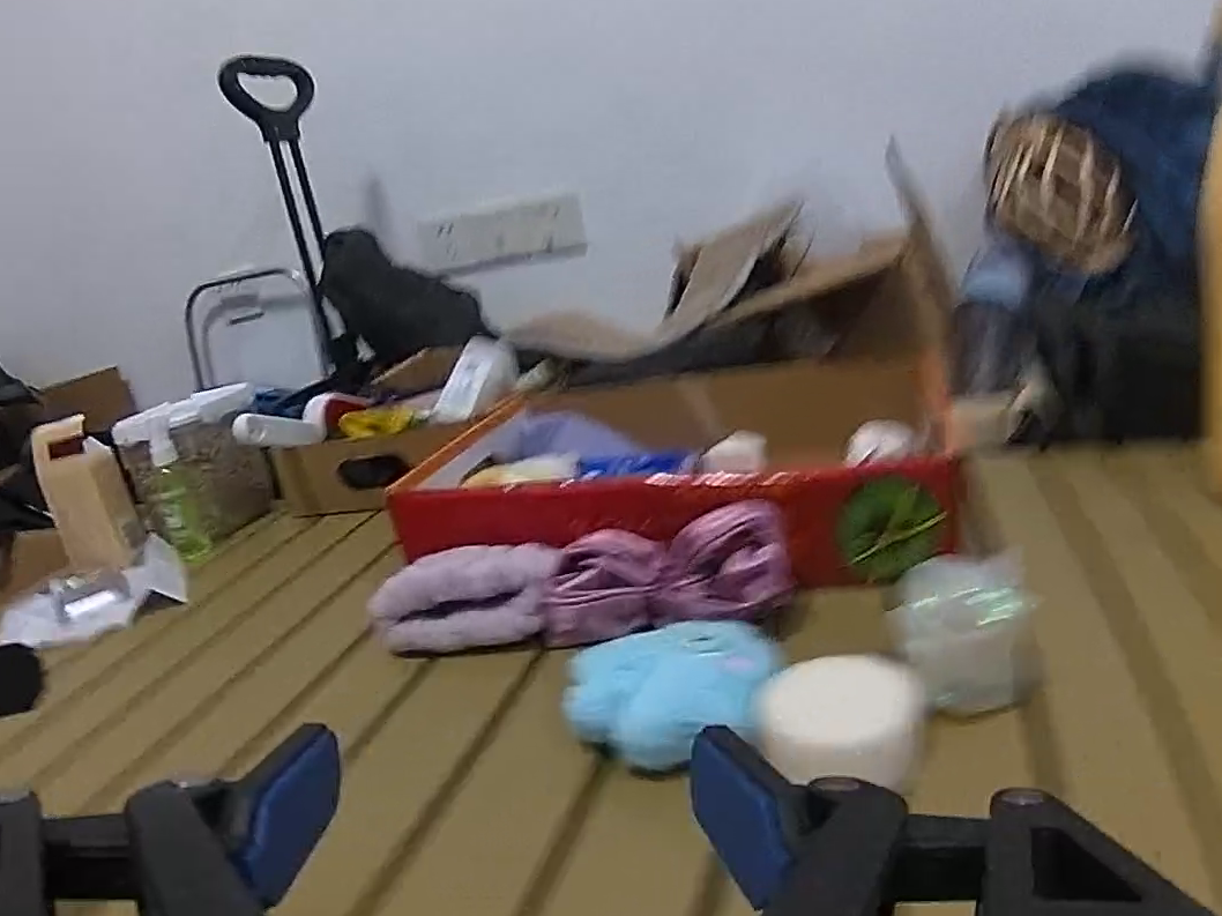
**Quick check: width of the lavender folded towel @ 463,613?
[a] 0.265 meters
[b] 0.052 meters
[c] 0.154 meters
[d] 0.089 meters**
[b] 0.052 meters

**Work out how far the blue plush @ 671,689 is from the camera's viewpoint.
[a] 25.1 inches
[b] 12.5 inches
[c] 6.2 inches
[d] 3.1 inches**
[b] 12.5 inches

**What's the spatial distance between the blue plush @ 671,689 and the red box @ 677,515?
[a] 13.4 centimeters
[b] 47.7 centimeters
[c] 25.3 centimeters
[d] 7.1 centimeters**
[a] 13.4 centimeters

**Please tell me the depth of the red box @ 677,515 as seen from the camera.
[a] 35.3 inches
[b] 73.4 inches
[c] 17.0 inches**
[c] 17.0 inches

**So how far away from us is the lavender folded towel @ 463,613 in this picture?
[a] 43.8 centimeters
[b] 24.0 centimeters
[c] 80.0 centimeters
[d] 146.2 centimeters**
[a] 43.8 centimeters

